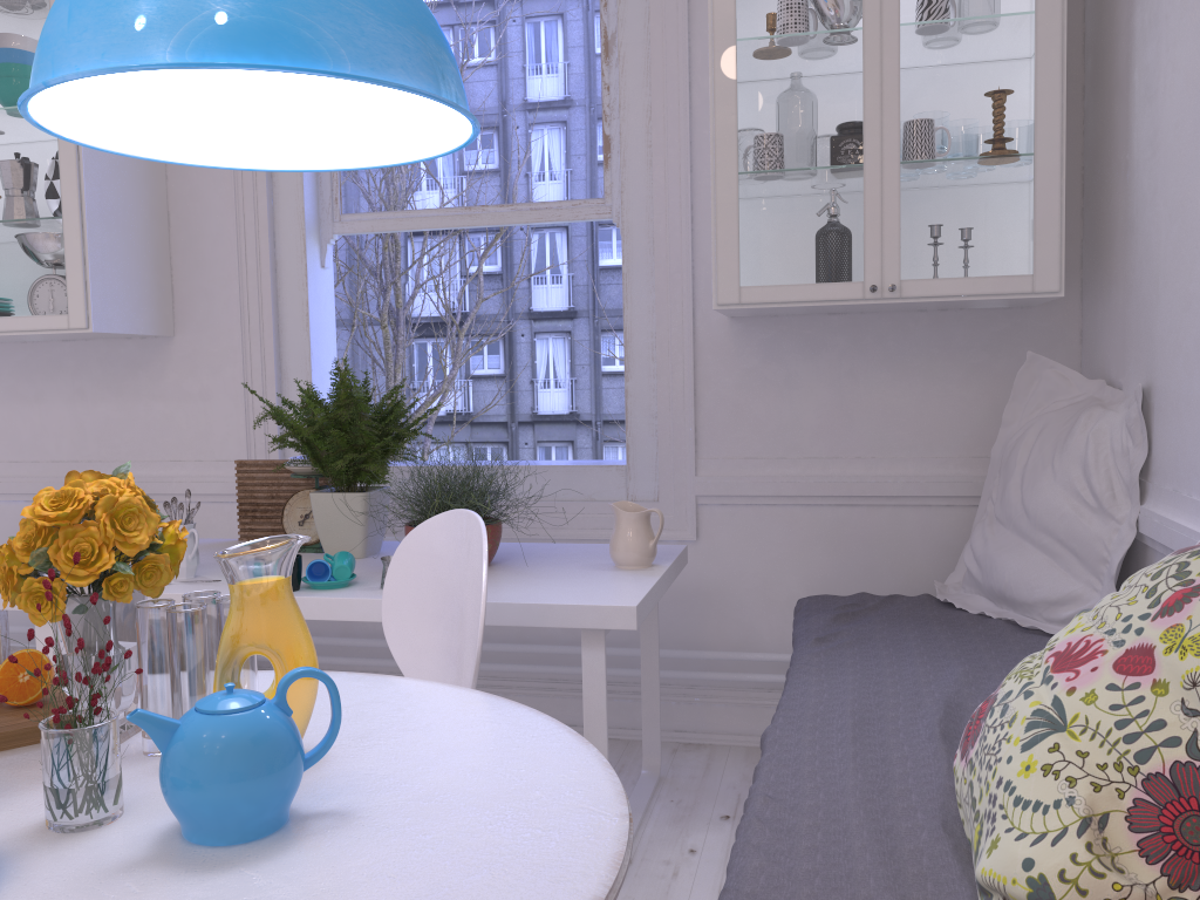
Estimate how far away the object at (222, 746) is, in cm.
106.0
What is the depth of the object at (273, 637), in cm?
123.2
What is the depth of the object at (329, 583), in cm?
233.4
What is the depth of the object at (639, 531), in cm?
249.1
